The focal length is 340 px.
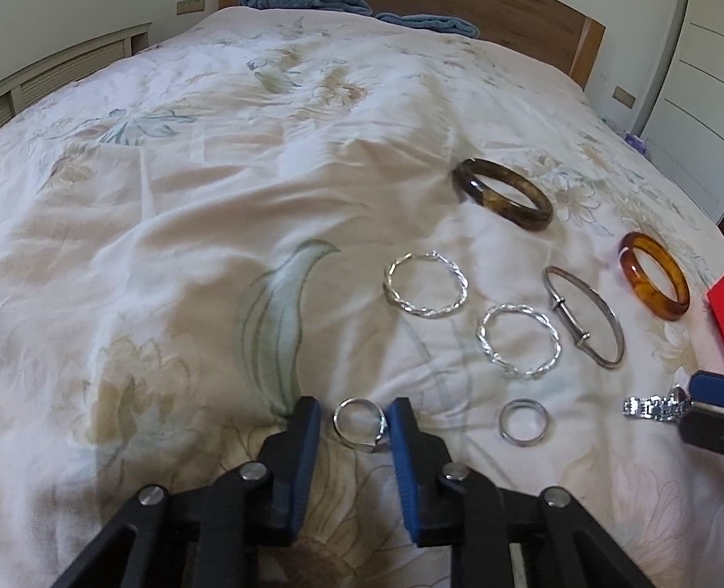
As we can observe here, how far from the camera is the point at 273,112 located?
24.6cm

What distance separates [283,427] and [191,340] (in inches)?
1.47

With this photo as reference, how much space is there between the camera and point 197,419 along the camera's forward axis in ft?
0.261

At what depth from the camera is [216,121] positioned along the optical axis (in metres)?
0.209

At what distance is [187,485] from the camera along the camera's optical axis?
0.070 meters

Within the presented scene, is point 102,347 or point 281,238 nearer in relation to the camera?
point 102,347

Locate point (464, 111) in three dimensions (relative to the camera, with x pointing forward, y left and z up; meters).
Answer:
(0.343, -0.119, 0.213)

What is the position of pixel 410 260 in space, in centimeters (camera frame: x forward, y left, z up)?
(15.9, -2.3, 1.6)

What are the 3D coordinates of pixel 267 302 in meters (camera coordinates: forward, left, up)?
(0.112, 0.032, -0.003)

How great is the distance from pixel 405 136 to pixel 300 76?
0.246 metres

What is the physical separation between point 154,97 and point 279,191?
333mm

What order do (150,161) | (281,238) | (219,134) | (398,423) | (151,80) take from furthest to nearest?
(151,80)
(219,134)
(150,161)
(281,238)
(398,423)

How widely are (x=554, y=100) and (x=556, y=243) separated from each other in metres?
0.914

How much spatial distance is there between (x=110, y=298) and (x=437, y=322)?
0.124m

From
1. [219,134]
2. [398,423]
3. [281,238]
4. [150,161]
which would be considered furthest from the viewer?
[219,134]

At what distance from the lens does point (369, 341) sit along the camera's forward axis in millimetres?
122

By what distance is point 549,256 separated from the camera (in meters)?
0.185

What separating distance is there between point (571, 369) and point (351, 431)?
0.339ft

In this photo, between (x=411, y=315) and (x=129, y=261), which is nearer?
(x=129, y=261)

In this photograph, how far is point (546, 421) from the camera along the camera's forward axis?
0.112m

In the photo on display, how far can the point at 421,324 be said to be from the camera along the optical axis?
5.35 inches

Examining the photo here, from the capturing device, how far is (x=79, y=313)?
3.41 inches

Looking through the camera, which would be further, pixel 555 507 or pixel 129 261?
pixel 129 261
